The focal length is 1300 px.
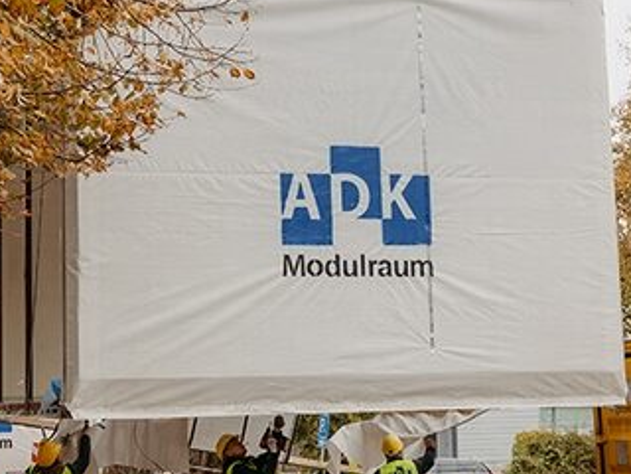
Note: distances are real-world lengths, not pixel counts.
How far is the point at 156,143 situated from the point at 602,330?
4.06m

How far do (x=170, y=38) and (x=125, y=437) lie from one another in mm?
5832

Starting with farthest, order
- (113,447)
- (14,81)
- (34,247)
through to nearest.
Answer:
(113,447) → (34,247) → (14,81)

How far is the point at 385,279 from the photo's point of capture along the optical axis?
10455 millimetres

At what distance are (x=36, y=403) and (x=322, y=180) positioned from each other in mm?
3564

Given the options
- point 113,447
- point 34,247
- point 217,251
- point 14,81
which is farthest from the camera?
point 113,447

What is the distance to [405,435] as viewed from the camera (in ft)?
43.2

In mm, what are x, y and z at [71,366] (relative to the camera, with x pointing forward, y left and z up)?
(9672, 1825, -969)

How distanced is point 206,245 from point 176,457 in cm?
523

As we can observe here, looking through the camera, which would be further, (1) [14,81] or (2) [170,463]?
(2) [170,463]

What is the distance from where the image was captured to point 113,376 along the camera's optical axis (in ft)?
31.8

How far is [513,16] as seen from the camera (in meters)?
11.2

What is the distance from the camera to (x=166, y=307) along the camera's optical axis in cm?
992

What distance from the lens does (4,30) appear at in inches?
243

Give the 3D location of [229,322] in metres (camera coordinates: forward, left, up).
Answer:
(10.05, 0.66, -0.66)

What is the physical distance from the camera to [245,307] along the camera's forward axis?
10.1 metres

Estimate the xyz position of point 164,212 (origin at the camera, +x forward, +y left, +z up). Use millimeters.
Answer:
(9990, 1162, 190)

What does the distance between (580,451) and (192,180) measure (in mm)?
18558

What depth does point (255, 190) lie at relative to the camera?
1026 cm

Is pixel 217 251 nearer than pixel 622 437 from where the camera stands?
Yes

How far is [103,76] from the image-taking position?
9.40 m

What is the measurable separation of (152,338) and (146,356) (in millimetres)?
143

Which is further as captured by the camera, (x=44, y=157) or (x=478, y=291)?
(x=478, y=291)
